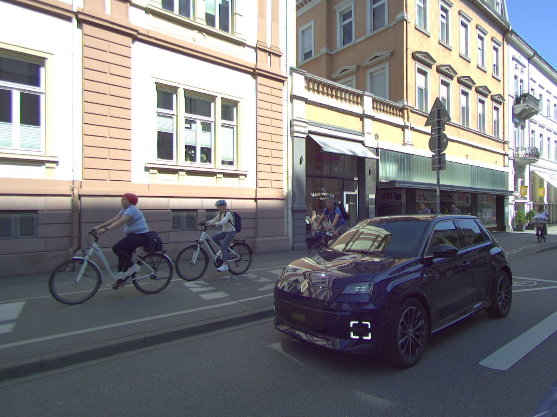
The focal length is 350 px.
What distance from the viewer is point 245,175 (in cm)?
1138

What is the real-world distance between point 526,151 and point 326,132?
23.0 m

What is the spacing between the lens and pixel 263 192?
11658 millimetres

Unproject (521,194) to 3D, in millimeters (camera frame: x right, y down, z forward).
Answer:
(19325, -1103, 26585)

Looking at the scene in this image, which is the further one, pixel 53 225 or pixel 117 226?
pixel 53 225

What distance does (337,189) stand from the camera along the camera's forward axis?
1686 centimetres

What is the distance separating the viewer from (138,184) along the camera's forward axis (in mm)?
9364

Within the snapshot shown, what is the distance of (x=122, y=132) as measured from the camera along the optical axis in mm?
9009

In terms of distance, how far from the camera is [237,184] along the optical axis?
11.2 metres

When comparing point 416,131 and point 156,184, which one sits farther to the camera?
point 416,131

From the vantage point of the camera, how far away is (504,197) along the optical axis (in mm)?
24462

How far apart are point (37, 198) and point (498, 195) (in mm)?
25885

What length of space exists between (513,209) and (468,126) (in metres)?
9.11

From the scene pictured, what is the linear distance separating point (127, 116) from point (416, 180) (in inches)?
531

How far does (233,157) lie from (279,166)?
5.62ft

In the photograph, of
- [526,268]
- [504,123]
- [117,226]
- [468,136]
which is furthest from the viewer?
[504,123]

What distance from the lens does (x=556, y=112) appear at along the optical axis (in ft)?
108

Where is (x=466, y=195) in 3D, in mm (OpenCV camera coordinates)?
(11517, -794, 20589)

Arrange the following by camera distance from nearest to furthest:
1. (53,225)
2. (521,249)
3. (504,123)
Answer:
1. (53,225)
2. (521,249)
3. (504,123)

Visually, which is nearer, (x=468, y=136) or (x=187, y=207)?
(x=187, y=207)

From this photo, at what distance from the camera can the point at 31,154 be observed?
25.9 feet

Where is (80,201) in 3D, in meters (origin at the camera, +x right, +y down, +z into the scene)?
(-4.67, -0.17, 8.44)

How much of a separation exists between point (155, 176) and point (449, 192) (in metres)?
17.1
